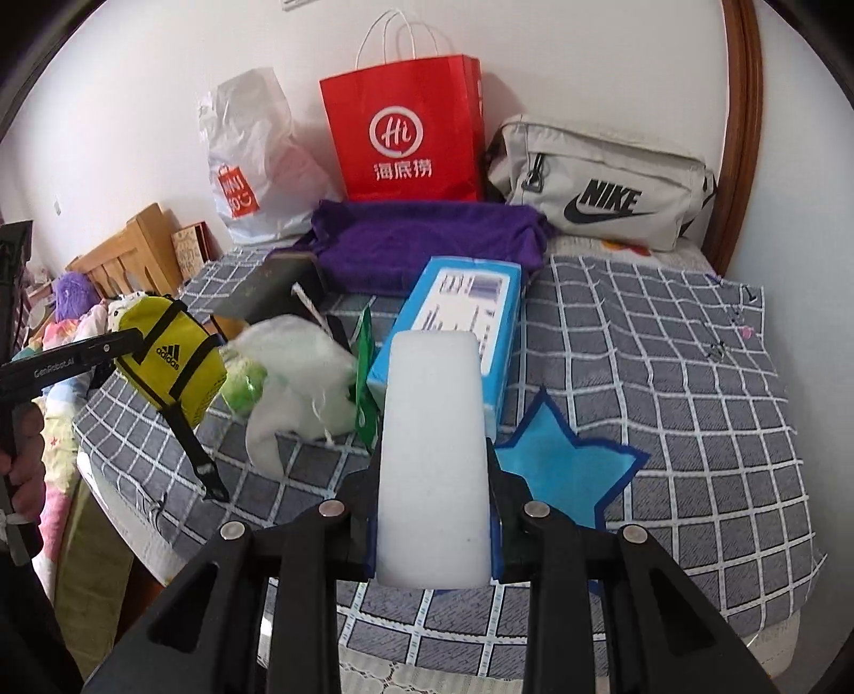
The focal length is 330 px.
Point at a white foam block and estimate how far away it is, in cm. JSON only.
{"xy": [434, 483], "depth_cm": 8.5}
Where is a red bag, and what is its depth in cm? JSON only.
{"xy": [407, 121], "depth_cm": 38.9}
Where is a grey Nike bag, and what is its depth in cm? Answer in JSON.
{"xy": [597, 181], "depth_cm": 37.2}
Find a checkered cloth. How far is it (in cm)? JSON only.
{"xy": [654, 360], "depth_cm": 26.6}
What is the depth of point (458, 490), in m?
0.08
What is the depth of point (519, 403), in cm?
25.8
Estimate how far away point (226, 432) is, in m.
0.26
